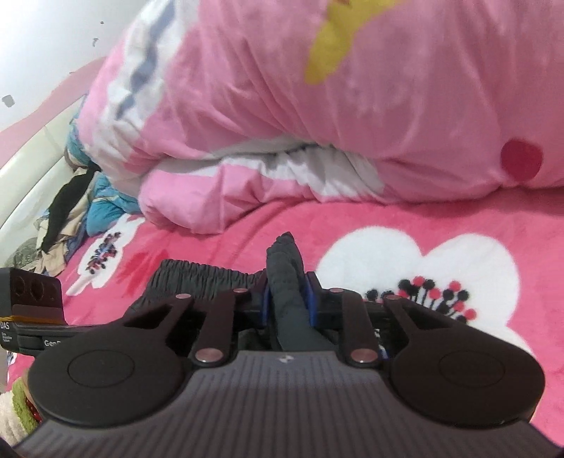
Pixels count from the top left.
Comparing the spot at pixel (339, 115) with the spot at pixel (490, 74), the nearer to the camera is the spot at pixel (490, 74).
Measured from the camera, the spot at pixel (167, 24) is 21.8 cm away.
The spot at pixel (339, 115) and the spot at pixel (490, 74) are 13.7 cm apart.
